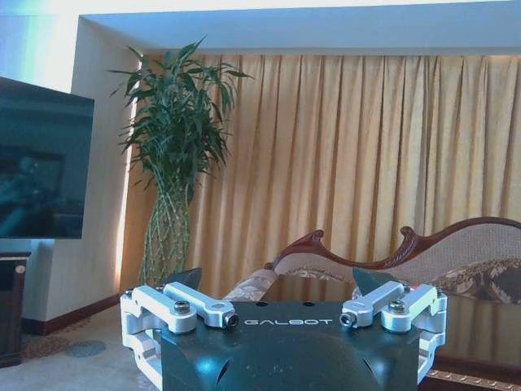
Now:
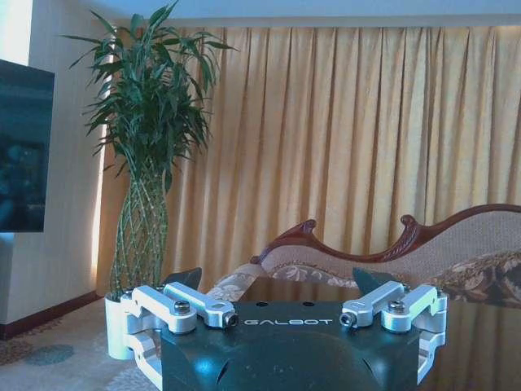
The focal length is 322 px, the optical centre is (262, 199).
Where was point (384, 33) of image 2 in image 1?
[386, 61]
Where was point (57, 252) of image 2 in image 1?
[88, 258]
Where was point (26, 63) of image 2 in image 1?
[69, 90]
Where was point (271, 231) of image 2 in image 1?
[282, 240]
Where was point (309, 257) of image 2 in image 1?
[318, 263]
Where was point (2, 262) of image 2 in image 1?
[44, 265]
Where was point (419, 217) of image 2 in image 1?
[418, 229]
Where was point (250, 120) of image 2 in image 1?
[263, 139]
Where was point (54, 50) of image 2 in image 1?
[92, 78]
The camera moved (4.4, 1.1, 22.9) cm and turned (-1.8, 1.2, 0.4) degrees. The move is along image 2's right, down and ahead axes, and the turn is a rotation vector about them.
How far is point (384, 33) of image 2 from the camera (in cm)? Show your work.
Same point in image 1: (386, 61)
Lens distortion: small
Corrected for the turn = (386, 61) rotated by (1.8, -1.2, -0.4) degrees = (379, 49)
Parallax in y = 49 − 33 = 16 px
Pixels from centre = 49 − 199 = -150 px
Depth = (focal length × move down − pixels from centre × move ahead) ÷ parallax = (322 × 1.1 − (-150) × 22.9) ÷ 16 = (354.2 − (-3435)) ÷ 16 = 3789.2 ÷ 16 = 236.8 cm
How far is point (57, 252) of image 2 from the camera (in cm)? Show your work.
Same point in image 1: (88, 258)
Lens distortion: small
Corrected for the turn = (88, 258) rotated by (1.8, -1.2, -0.4) degrees = (81, 249)
Parallax in x = 81 − 57 = 24 px
Pixels from centre = 81 − 262 = -181 px
Depth = (focal length × move right − pixels from centre × move ahead) ÷ parallax = (322 × 4.4 − (-181) × 22.9) ÷ 24 = (1416.8 − (-4144.9)) ÷ 24 = 5561.7 ÷ 24 = 231.7 cm
